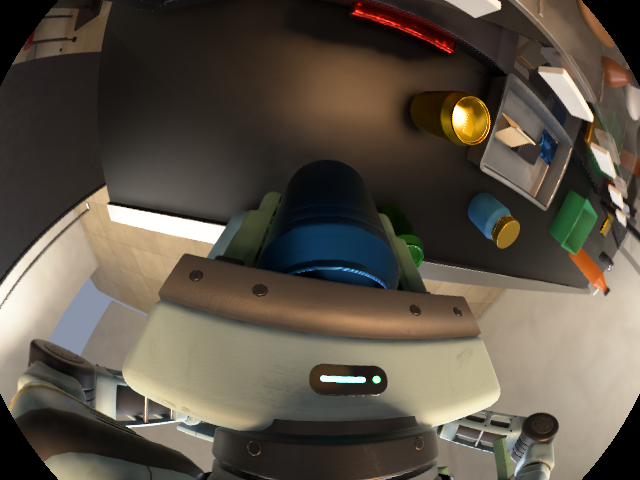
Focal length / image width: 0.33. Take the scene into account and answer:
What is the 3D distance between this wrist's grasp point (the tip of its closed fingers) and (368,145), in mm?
205

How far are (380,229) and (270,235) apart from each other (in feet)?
0.154

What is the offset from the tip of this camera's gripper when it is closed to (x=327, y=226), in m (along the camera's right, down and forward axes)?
(-0.002, 0.013, -0.076)

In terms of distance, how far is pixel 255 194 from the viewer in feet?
1.148

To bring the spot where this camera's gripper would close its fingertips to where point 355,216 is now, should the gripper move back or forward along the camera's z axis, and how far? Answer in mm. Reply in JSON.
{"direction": "back", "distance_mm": 68}

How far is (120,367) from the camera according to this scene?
1646 millimetres

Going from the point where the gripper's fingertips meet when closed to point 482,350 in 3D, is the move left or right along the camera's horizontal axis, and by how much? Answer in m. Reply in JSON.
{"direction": "right", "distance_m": 0.051}

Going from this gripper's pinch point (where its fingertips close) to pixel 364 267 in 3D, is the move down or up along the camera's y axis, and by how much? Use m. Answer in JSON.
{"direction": "down", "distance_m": 0.027}

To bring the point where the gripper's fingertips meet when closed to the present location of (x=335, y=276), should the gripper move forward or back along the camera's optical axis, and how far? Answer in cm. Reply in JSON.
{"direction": "back", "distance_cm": 7.9}

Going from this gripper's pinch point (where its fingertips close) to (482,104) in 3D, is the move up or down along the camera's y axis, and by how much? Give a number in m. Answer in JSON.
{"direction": "up", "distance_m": 0.127}

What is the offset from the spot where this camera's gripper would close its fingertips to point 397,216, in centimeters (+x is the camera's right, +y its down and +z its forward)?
(11.2, -1.7, 15.5)

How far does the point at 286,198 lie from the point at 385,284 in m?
0.071

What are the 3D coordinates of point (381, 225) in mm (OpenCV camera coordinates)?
(28, -7, 96)

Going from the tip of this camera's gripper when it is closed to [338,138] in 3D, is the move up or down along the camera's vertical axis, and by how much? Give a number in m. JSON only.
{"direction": "up", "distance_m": 0.133}

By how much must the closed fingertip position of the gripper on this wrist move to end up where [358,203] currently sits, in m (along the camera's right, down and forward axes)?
(0.013, 0.001, -0.055)

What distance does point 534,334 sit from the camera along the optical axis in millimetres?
1285

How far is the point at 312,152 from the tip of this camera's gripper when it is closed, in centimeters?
19.4

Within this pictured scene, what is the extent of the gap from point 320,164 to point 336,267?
3.74 inches

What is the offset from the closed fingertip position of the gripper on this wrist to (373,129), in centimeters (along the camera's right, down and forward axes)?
(7.5, -14.6, 13.1)

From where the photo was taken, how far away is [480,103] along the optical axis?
0.150 m
